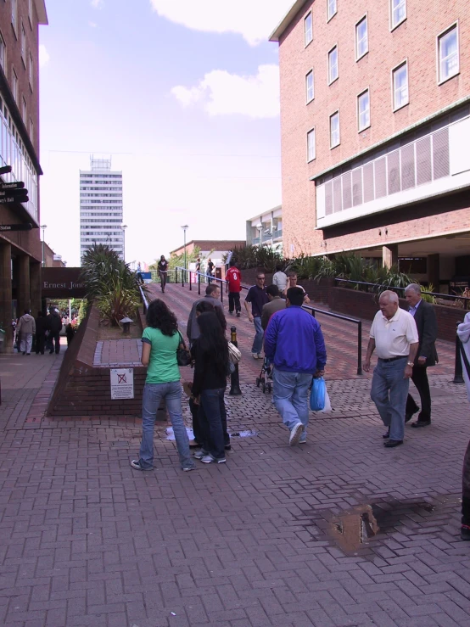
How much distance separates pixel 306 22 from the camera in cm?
3291

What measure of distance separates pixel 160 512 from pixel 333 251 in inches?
1019

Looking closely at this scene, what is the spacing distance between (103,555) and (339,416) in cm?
498

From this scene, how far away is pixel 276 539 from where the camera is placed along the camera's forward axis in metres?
4.57

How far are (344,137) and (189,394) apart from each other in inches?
938

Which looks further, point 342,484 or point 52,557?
point 342,484

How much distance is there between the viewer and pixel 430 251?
95.1 feet

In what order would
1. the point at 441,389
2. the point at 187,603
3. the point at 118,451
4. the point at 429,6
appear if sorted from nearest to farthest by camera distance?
the point at 187,603
the point at 118,451
the point at 441,389
the point at 429,6

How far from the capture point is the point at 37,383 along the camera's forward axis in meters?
12.5

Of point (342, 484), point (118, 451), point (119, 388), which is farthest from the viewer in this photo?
point (119, 388)

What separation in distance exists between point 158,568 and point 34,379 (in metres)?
10.0

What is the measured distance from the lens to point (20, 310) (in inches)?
1206

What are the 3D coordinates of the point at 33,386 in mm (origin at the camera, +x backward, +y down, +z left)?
(-11828, 1377, 3803)

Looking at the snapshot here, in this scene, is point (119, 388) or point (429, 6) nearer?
point (119, 388)

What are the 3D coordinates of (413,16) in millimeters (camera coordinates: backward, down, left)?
(-22406, -10617, -6386)

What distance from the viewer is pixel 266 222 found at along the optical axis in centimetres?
7300

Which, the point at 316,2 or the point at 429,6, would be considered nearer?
the point at 429,6

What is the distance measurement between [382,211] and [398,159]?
83.9 inches

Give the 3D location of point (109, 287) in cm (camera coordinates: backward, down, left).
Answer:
(-1592, -67, 320)

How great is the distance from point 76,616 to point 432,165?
20.1m

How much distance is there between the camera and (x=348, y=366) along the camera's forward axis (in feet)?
41.3

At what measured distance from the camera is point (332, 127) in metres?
29.9

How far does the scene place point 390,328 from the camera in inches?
274
